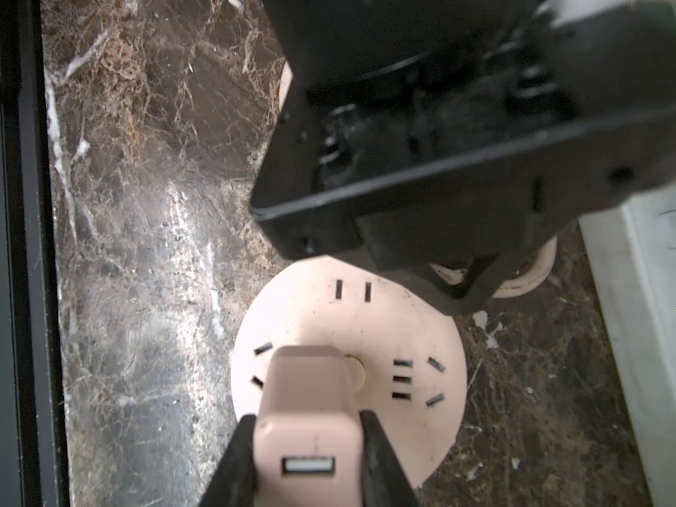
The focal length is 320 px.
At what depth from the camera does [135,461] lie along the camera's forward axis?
0.156 metres

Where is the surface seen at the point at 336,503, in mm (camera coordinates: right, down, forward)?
(-1, 45, 63)

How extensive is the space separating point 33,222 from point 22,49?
0.094 meters

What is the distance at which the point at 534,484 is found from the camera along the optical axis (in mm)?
172

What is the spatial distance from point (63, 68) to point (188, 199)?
0.337 ft

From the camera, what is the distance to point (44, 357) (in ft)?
0.508

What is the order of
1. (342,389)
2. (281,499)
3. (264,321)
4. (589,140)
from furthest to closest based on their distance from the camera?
(264,321) → (342,389) → (281,499) → (589,140)

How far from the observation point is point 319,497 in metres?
0.073

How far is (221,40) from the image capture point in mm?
176

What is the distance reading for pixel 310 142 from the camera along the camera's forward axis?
0.210 feet

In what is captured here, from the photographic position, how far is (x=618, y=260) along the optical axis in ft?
0.533

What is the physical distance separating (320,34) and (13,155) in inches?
8.05

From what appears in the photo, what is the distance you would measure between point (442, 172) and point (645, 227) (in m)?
0.160

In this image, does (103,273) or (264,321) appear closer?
(264,321)

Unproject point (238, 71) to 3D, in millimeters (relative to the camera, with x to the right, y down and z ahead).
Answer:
(-56, -96, 175)

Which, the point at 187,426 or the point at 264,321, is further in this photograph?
the point at 187,426

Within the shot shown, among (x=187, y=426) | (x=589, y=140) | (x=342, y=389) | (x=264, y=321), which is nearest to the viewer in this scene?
(x=589, y=140)

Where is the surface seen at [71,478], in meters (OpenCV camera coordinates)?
(-0.135, 0.106, 0.153)

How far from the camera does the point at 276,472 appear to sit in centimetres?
7.1

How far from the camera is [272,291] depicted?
136mm

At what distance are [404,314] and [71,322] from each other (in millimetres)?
169

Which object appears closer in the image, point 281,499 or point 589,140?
point 589,140

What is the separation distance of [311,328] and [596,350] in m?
0.149
